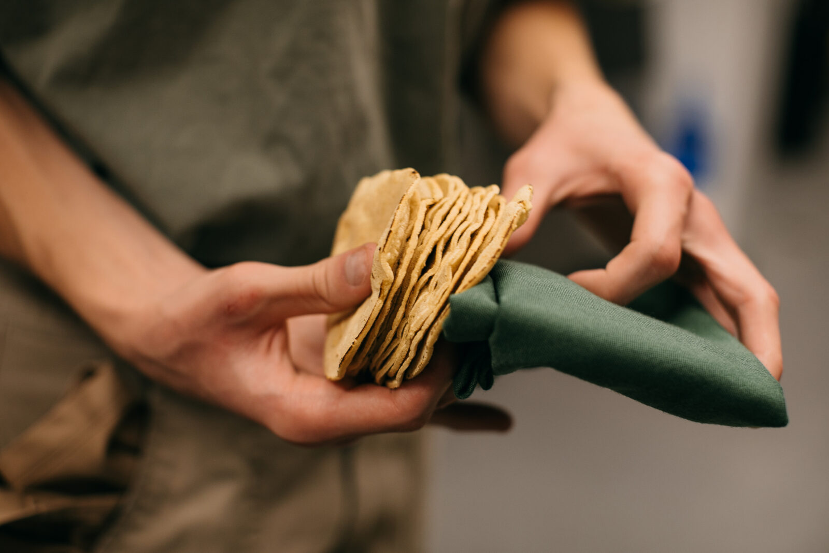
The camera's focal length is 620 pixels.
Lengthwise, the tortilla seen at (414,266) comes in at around eleven centimetres.
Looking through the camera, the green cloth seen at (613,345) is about twenty-five centimetres away.
